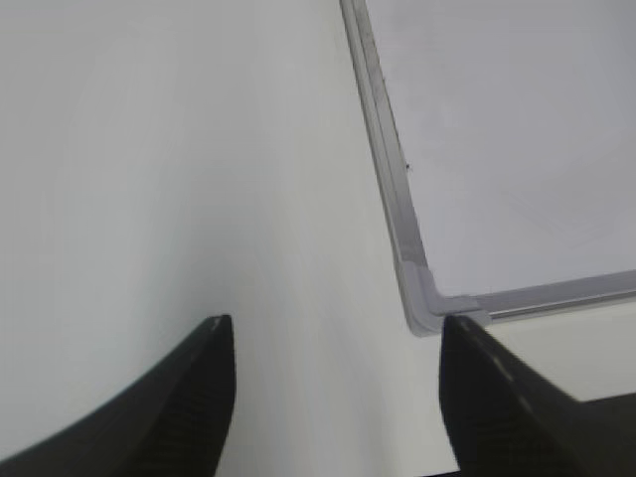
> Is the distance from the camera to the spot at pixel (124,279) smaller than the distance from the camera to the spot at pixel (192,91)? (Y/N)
Y
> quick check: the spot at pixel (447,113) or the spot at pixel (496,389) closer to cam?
The spot at pixel (496,389)
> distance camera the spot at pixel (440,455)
Approximately 11.3 inches
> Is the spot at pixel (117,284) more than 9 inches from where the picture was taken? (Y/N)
Y
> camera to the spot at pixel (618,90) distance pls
Approximately 14.4 inches
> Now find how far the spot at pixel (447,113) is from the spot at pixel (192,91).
Approximately 7.9 inches
